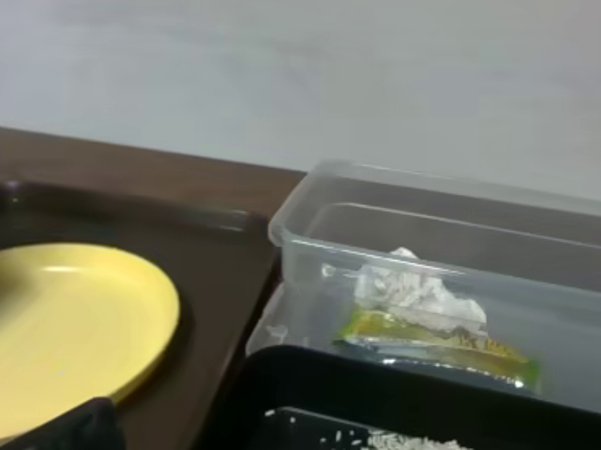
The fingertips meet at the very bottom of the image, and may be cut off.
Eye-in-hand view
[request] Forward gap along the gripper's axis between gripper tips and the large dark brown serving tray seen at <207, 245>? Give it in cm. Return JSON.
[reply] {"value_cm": 34.6}
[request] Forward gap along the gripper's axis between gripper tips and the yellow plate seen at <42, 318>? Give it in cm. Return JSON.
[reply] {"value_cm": 22.4}
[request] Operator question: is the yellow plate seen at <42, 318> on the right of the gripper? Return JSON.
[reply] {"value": false}
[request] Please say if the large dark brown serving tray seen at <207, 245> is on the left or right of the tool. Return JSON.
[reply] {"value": "left"}
